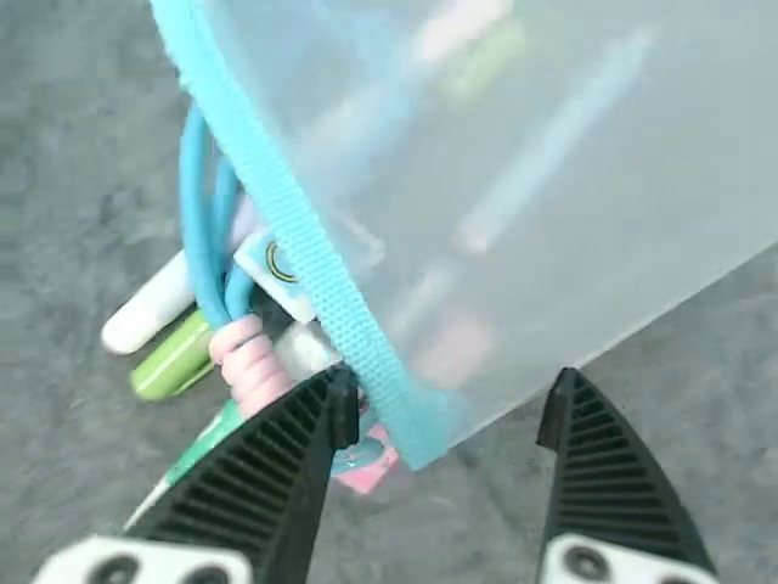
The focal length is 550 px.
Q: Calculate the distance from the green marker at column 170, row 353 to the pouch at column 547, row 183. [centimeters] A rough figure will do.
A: Close to 11 cm.
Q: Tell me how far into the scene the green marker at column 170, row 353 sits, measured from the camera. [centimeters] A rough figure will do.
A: I'd say 15 cm.
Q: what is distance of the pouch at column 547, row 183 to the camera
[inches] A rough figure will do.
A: The camera is 6 in from the pouch at column 547, row 183.
